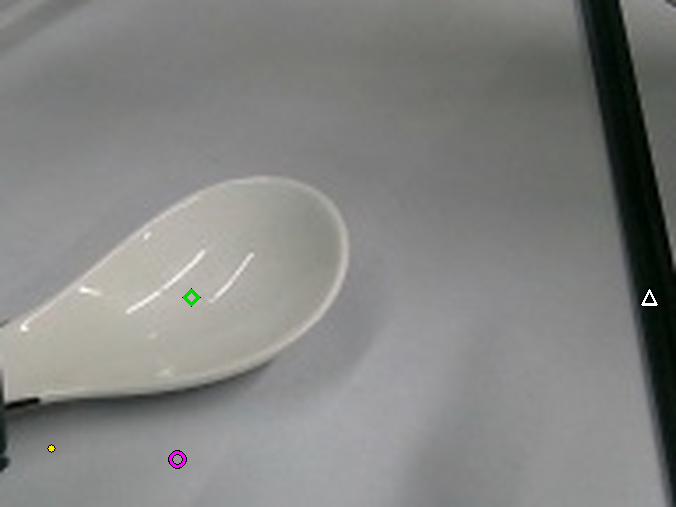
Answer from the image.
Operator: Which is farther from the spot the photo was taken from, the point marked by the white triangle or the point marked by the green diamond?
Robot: point marked by the white triangle
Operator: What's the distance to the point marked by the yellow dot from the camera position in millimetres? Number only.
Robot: 138
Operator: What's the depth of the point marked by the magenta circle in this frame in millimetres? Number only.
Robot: 142
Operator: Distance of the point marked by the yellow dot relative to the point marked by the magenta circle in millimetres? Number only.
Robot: 23
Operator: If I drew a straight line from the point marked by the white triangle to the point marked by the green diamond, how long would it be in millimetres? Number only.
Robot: 111
